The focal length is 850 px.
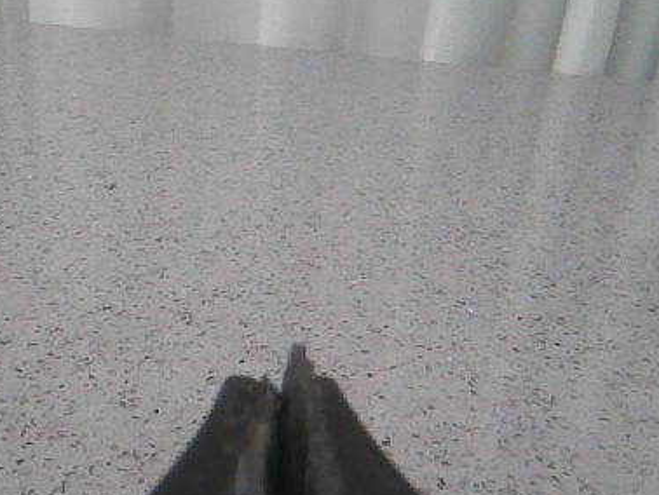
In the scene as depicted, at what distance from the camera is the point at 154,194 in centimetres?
38.5

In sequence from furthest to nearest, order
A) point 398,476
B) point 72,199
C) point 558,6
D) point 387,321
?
point 558,6, point 72,199, point 387,321, point 398,476

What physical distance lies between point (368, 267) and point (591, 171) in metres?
0.199

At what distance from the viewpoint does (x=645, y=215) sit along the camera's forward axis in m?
0.430

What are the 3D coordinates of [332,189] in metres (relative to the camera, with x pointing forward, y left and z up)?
(0.414, -0.001, 0.028)

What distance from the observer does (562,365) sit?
291mm

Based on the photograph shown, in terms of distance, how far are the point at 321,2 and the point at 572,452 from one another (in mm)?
511

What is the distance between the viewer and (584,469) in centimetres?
24.2

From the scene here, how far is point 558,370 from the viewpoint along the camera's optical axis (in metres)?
0.288

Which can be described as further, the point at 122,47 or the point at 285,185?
the point at 122,47

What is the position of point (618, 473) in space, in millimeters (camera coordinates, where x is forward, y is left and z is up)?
(243, -79, -62)

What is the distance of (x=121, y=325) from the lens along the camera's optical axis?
0.918 ft

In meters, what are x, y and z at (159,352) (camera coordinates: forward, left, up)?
(0.268, 0.054, -0.033)

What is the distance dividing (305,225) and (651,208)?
18.3cm

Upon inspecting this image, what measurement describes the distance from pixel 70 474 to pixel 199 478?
0.140m

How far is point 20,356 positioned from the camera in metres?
0.258

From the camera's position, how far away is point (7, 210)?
1.153ft

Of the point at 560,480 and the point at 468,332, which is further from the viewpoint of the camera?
the point at 468,332

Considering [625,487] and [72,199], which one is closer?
[625,487]

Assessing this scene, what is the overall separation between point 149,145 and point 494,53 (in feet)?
1.220

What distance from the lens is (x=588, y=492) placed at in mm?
234

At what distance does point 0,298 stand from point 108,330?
0.138 feet

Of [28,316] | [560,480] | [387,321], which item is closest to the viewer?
[560,480]
